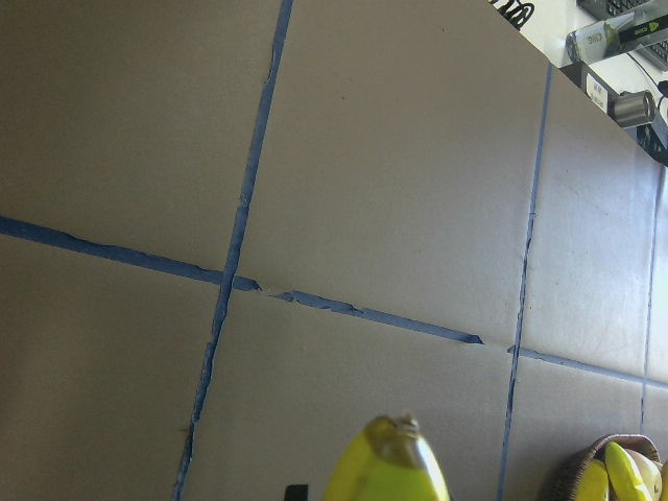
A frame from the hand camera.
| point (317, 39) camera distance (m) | 0.428 |
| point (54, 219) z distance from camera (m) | 0.298 |
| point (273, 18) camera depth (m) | 0.401 |
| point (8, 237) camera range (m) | 0.283 |
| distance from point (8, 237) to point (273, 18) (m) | 0.260 |
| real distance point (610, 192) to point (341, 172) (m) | 0.551 |
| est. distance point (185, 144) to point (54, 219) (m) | 0.101 |
